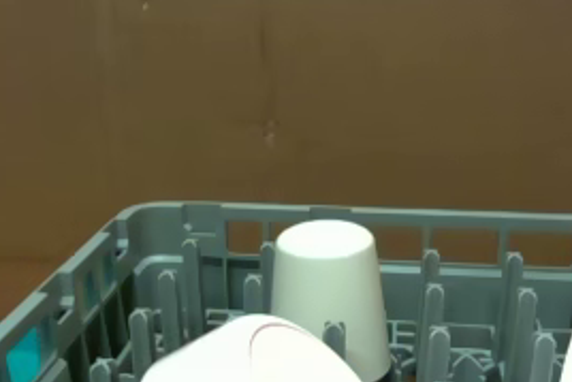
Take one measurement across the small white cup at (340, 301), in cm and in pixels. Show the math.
Actual size ≈ 6.3 cm
Edge pixels: (272, 309), (380, 297)
Apparent size = √((380 - 272)² + (309 - 297)²) = 109 px
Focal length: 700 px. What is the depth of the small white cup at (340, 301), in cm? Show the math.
Distance from the camera = focal length × actual size / apparent size = 700 × 6.3 / 109 = 40.5 cm
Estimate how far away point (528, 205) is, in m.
0.57
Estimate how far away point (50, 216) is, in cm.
67.4
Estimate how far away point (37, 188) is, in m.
0.66
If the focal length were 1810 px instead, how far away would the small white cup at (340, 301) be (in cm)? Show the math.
Distance from the camera = focal length × actual size / apparent size = 1810 × 6.3 / 109 = 104.6 cm
